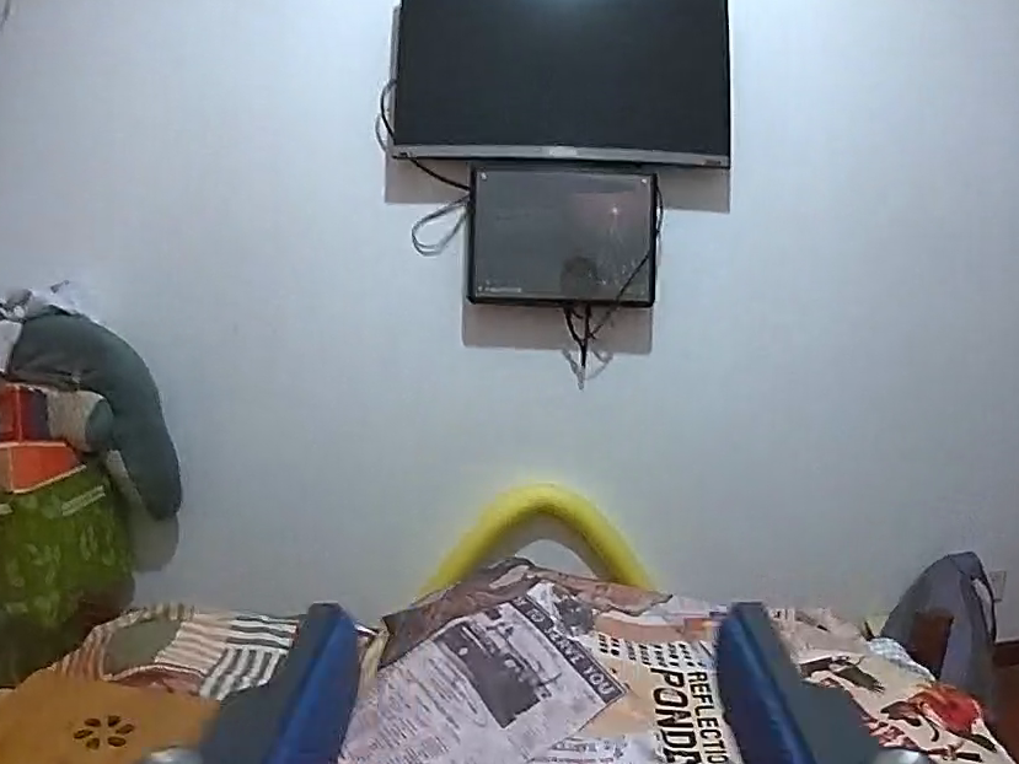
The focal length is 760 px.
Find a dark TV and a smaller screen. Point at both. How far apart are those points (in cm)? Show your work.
Dark TV: pixel (563, 70), depth ~ 148.2 cm
Smaller screen: pixel (563, 236), depth ~ 153.6 cm
Gap in the image plane ~ 36.3 cm
Depth gap = 153.6 - 148.2 = 5.4 cm
Total distance = sqrt(gap in the image plane**2 + depth gap**2) = sqrt(36.3**2 + 5.4**2) = 36.7 cm
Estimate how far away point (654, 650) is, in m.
0.879
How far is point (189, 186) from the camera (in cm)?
157.0
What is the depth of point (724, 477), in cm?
170.2
